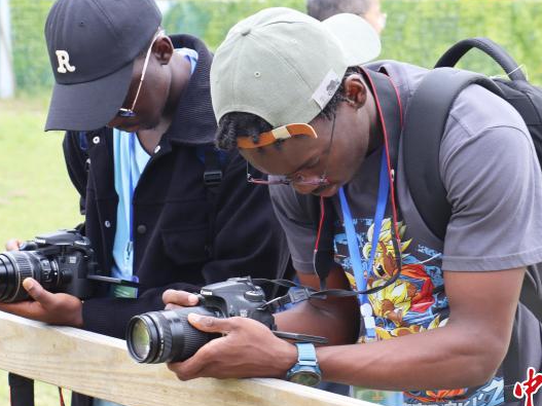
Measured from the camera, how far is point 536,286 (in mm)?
4474

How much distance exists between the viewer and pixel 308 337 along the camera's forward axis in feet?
14.0

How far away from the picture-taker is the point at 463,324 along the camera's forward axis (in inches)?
161

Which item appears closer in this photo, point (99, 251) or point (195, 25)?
point (99, 251)

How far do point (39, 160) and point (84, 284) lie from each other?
23.2 meters

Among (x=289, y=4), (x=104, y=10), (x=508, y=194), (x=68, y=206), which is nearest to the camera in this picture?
(x=508, y=194)

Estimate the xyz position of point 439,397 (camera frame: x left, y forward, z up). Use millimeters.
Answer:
(-358, 4566, -412)

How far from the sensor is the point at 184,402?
4378 mm

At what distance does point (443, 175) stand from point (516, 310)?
0.46 metres

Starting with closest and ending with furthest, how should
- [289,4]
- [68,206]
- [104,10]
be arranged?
1. [104,10]
2. [68,206]
3. [289,4]

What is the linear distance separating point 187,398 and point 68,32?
128 centimetres

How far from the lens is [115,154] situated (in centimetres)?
568

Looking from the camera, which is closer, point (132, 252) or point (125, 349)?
point (125, 349)

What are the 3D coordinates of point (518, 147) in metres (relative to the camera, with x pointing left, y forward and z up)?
(-0.47, 4.06, 0.10)

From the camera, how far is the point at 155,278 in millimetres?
5429

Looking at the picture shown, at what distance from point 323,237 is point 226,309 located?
43cm

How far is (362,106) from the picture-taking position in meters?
4.45

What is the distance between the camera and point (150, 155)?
553 centimetres

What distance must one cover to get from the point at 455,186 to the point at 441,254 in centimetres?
27

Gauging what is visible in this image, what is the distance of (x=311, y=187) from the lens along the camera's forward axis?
4.41 m

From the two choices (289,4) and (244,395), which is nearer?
(244,395)

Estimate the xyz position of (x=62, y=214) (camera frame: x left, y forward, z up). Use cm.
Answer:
(208, 2147, -11)

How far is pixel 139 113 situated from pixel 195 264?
1.43 ft
